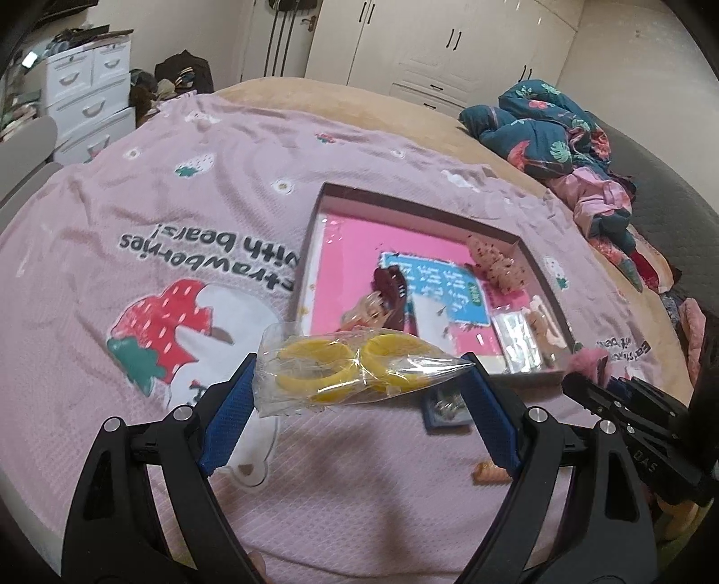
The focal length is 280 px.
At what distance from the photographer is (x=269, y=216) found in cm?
29.1

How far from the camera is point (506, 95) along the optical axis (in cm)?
102.0

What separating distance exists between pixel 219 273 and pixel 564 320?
15.03 inches

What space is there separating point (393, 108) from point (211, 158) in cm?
97.6

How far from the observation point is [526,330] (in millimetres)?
257

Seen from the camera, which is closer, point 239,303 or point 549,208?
point 239,303

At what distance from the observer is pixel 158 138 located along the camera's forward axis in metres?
0.357

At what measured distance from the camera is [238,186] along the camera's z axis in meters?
0.313

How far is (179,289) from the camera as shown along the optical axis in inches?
8.12

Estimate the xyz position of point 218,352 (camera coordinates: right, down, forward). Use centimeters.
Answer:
(-10.3, 4.9, 18.0)

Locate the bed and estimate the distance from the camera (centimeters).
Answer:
[135,189], 25.9 centimeters

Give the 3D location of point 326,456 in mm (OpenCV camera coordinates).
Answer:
(-21, 109, 153)

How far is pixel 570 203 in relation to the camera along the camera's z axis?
0.827 m

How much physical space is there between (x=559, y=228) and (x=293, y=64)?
302.4 cm

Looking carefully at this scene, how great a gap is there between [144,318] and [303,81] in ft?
4.858

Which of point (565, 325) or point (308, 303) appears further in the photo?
point (565, 325)

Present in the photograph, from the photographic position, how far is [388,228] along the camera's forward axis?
0.345 meters

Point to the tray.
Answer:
(315, 252)

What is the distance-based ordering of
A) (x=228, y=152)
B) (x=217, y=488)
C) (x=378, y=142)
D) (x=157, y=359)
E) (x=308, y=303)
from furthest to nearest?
1. (x=378, y=142)
2. (x=228, y=152)
3. (x=308, y=303)
4. (x=157, y=359)
5. (x=217, y=488)
